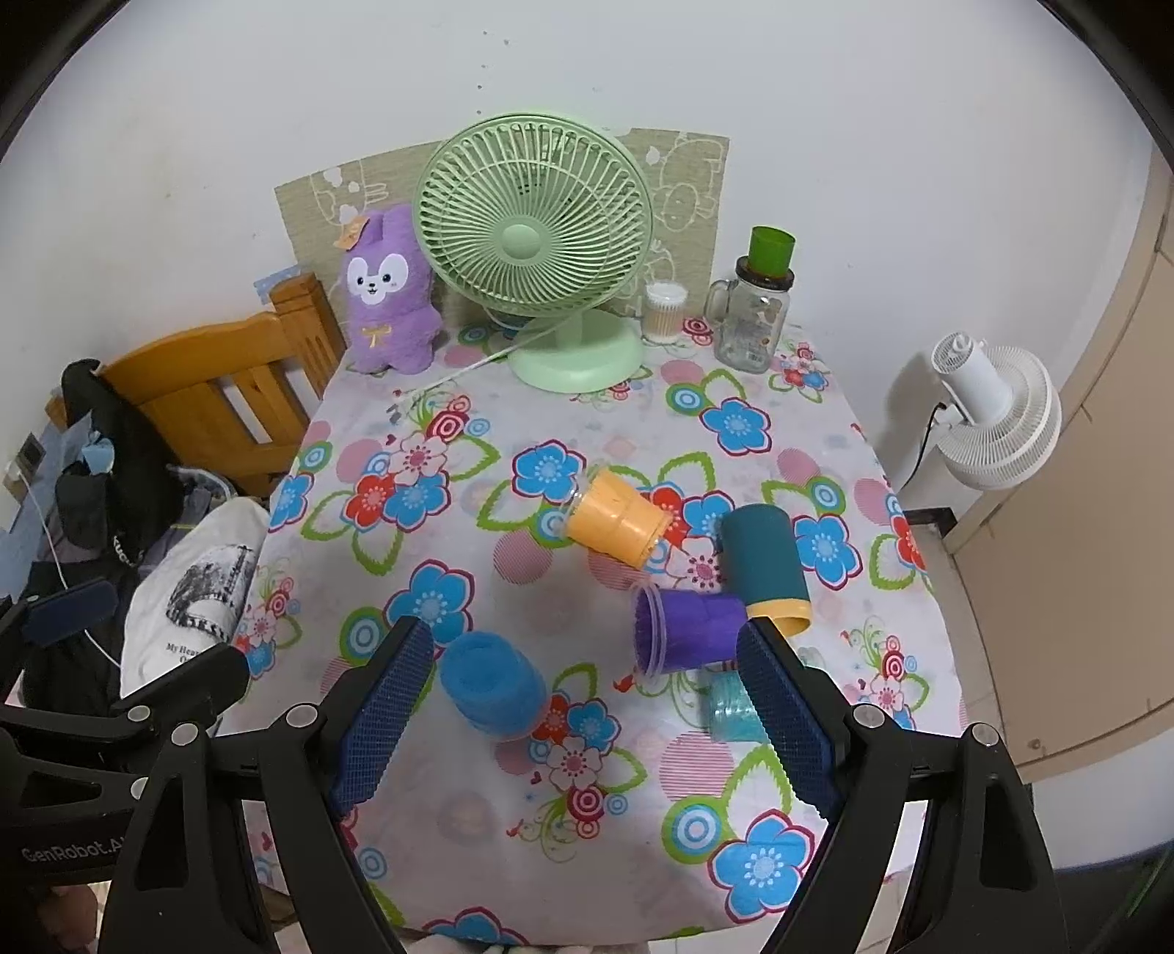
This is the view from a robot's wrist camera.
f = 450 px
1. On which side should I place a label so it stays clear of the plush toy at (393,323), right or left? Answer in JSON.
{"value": "right"}
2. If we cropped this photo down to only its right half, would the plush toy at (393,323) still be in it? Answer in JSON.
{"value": "no"}
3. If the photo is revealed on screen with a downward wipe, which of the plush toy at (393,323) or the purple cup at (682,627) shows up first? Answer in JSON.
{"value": "the plush toy"}
